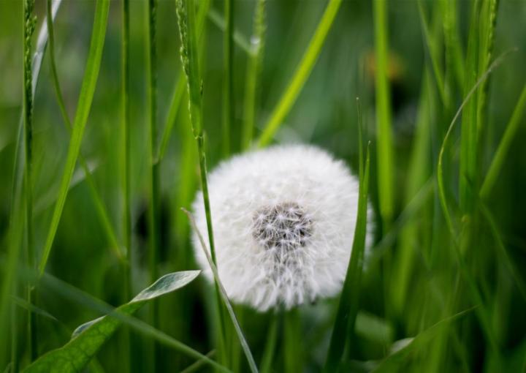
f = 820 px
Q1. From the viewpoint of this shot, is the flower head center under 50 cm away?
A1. yes

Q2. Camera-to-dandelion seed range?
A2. approximately 21.9 cm

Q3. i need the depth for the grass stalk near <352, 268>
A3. approximately 19.5 cm

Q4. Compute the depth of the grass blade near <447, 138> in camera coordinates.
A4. approximately 20.1 cm

